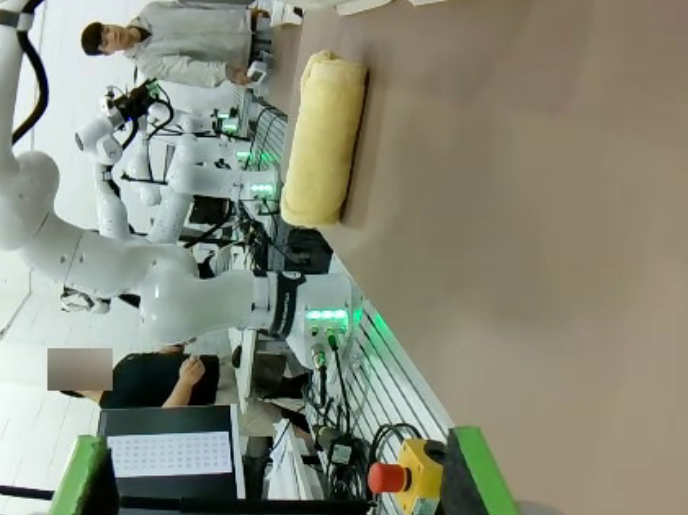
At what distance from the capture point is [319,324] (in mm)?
1080

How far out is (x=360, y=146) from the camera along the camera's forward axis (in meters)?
0.724

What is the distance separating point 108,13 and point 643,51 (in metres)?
4.988

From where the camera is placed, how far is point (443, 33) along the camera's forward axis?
0.519m

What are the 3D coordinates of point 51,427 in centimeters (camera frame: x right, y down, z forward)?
(-173.5, 100.5, 314.3)

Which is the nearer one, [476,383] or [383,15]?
[476,383]

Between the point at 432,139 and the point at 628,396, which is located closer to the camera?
the point at 628,396

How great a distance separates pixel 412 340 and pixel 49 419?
336.1 centimetres

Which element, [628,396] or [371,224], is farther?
[371,224]

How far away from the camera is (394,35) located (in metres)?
0.647

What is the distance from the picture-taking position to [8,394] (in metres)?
3.282

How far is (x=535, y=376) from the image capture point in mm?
341

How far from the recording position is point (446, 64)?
0.510 meters

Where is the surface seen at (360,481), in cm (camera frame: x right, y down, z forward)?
(3.2, 37.3, 94.7)

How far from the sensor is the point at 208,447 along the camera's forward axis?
1.342 m

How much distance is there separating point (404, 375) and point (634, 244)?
2.028 ft

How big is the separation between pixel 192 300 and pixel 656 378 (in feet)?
2.906

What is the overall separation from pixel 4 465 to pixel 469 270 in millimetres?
3240

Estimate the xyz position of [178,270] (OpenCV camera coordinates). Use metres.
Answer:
(-0.293, 0.022, 1.032)

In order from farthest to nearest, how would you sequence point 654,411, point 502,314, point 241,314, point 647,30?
point 241,314 → point 502,314 → point 647,30 → point 654,411

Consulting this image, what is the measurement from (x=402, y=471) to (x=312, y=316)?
444 mm

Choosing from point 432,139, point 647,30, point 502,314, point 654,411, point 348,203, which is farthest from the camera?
point 348,203

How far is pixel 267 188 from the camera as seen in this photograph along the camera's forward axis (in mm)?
2225
